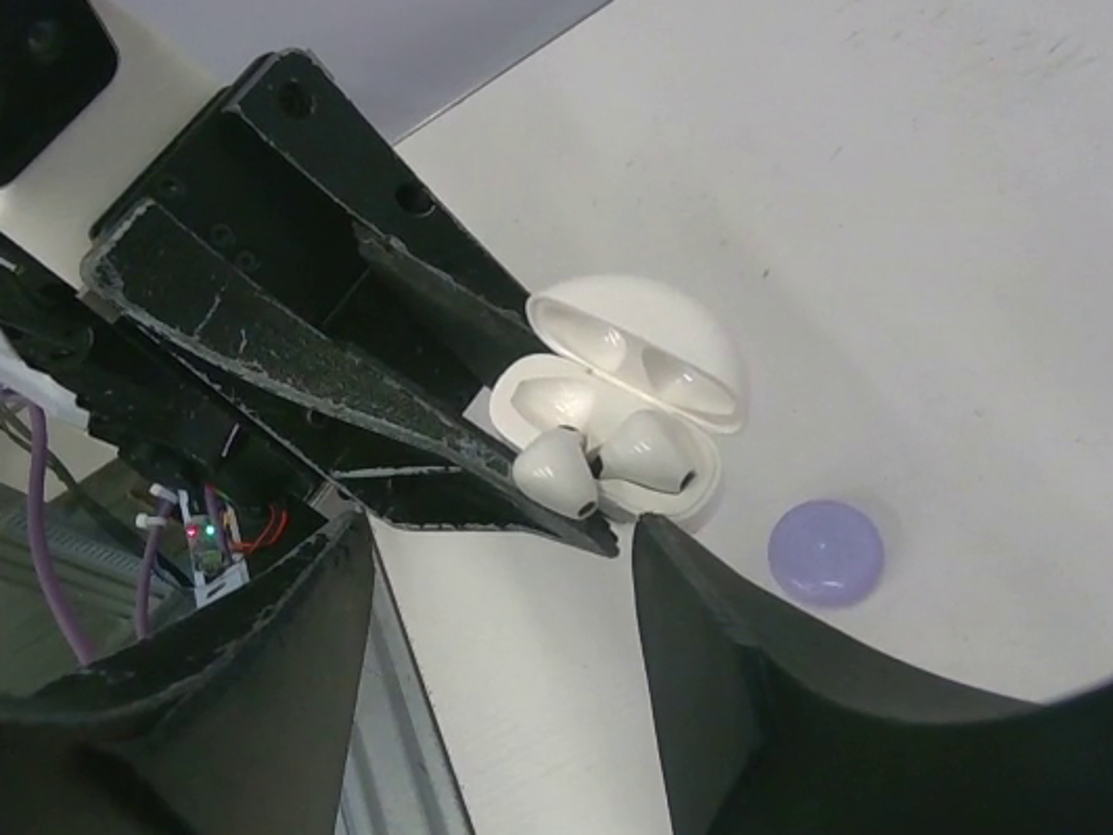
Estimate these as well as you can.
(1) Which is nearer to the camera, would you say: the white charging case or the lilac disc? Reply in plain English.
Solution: That would be the white charging case.
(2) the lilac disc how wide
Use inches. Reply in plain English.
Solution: Approximately 1.9 inches.
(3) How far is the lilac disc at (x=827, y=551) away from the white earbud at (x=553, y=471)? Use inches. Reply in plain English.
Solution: About 9.9 inches apart.
